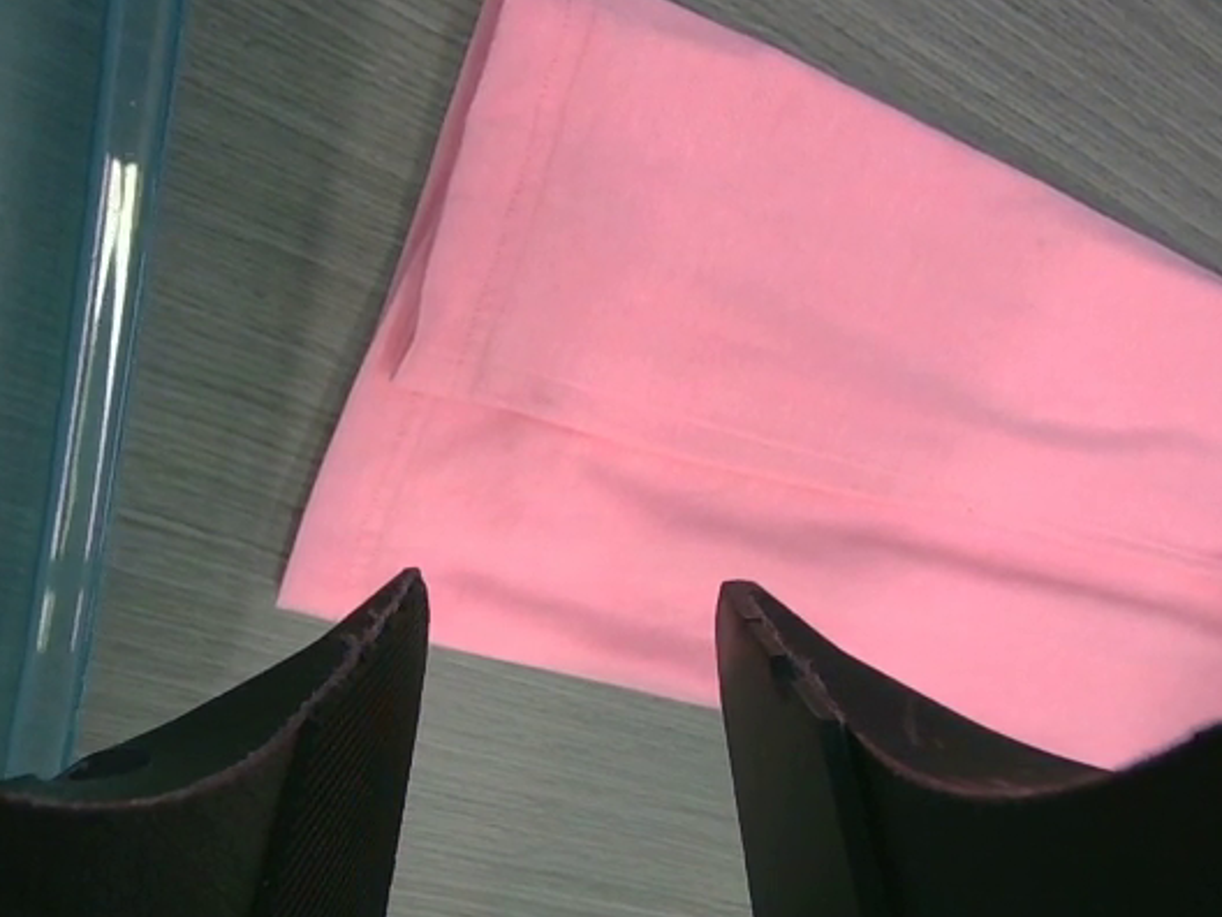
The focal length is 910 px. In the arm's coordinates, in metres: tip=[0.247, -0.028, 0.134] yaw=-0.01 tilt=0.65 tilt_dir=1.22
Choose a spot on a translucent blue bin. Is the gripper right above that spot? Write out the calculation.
Translucent blue bin: at (19, 35)
Where the gripper would land: (480, 434)
Offset right in the picture: about -0.103 m
Offset up in the picture: about 0.100 m
Picture right, in the arm's axes = (cos(yaw), sin(yaw)) = (cos(-0.01), sin(-0.01)) = (1.000, -0.010)
Picture up, in the arm's axes = (-sin(yaw), cos(yaw)) = (0.010, 1.000)
Move = offset right * picture right + offset up * picture up = -0.103 * (1.000, -0.010) + 0.100 * (0.010, 1.000) = (-0.102, 0.101) m
Goal = tip + move = (0.247, -0.028) + (-0.102, 0.101) = (0.145, 0.073) m
Length of the move = sqrt((-0.102)^2 + 0.101^2) = 0.144 m
Lined up (within 0.02 m)? 0.144 >= 0.02, so no
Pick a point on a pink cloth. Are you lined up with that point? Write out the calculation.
Pink cloth: at (723, 323)
Where the gripper would land: (480, 434)
Offset right in the picture: about 0.074 m
Offset up in the picture: about 0.030 m
Picture right, in the arm's axes = (cos(yaw), sin(yaw)) = (cos(-0.01), sin(-0.01)) = (1.000, -0.010)
Picture up, in the arm's axes = (-sin(yaw), cos(yaw)) = (0.010, 1.000)
Move = offset right * picture right + offset up * picture up = 0.074 * (1.000, -0.010) + 0.030 * (0.010, 1.000) = (0.074, 0.029) m
Goal = tip + move = (0.247, -0.028) + (0.074, 0.029) = (0.321, 0.001) m
Length of the move = sqrt(0.074^2 + 0.029^2) = 0.079 m
Lined up (within 0.02 m)? 0.079 >= 0.02, so no
